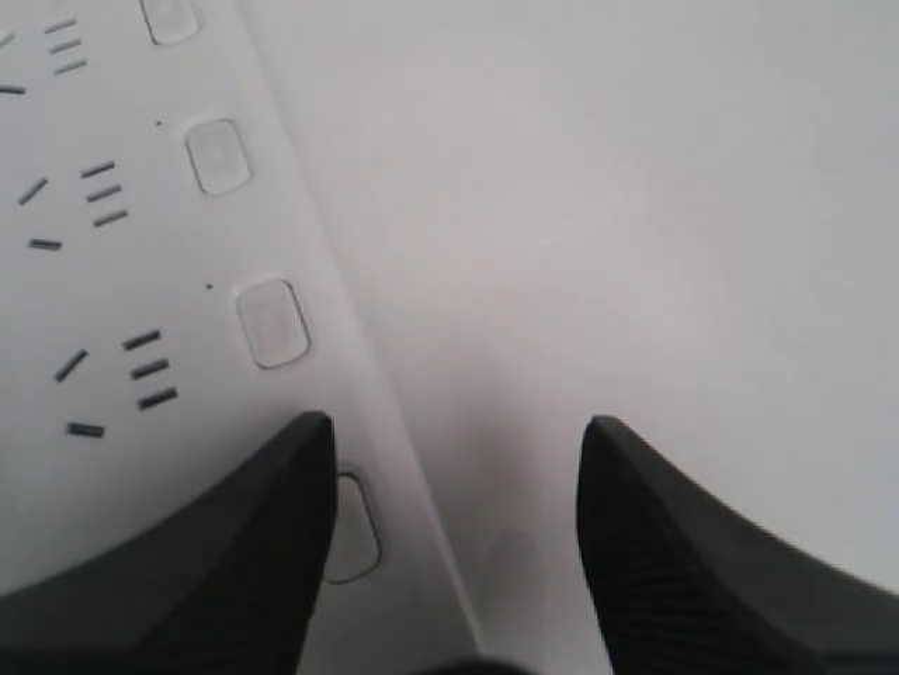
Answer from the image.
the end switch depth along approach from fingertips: 9 mm.
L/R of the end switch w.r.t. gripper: Left.
